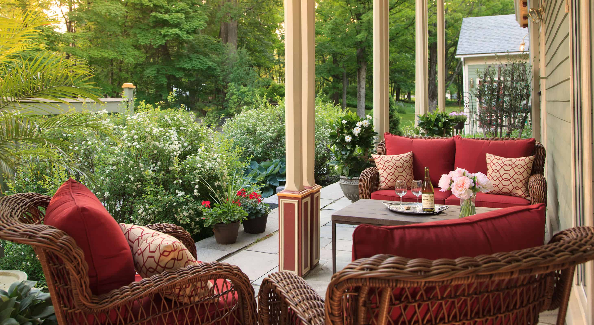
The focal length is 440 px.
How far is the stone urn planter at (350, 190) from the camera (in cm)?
540.6
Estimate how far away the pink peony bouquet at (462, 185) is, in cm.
234.8
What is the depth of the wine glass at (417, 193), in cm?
279.7
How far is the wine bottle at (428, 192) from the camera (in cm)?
283.4
